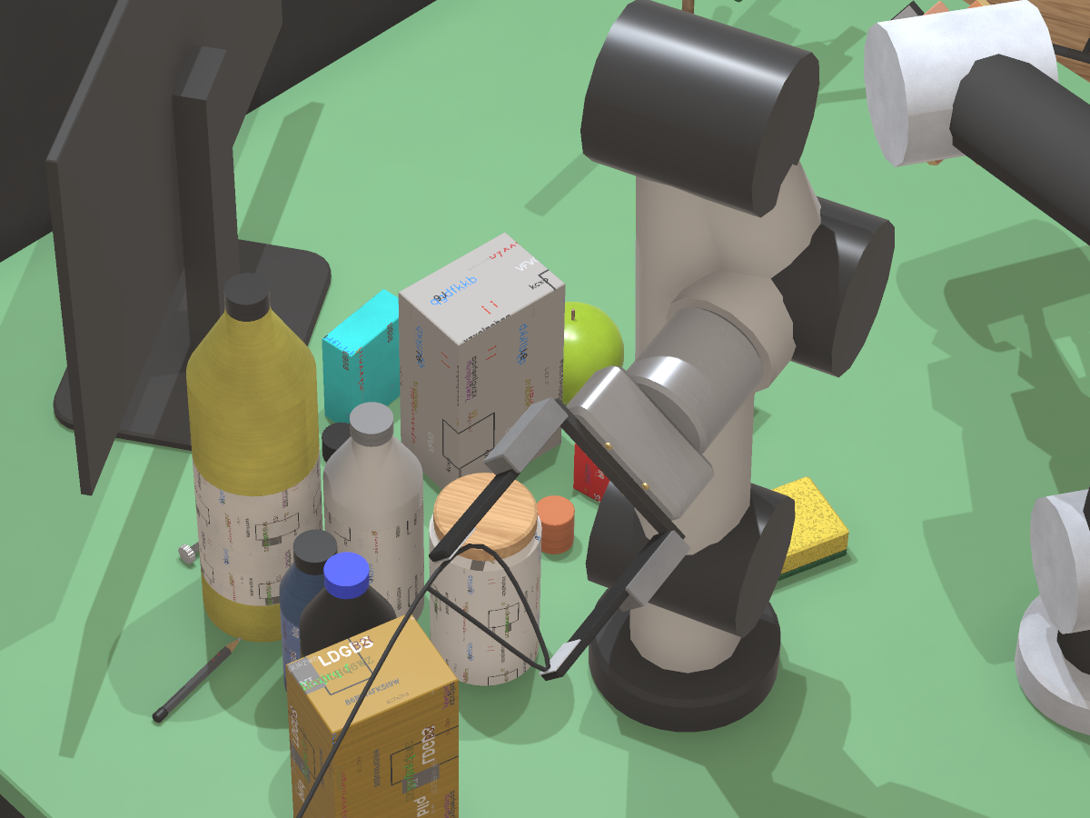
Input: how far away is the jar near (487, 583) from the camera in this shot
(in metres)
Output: Its depth is about 2.63m.
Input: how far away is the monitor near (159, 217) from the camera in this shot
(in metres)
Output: Its depth is about 2.75m.
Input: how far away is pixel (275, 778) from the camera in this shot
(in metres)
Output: Its depth is about 2.65m.
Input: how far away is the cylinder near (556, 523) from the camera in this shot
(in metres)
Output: Its depth is about 2.78m.
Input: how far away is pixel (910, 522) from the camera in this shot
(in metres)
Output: Its depth is about 2.83m.
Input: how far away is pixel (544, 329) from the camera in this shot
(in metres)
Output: Its depth is about 2.77m.
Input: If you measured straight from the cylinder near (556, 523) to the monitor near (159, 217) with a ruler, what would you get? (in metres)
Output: Somewhere around 0.36m.
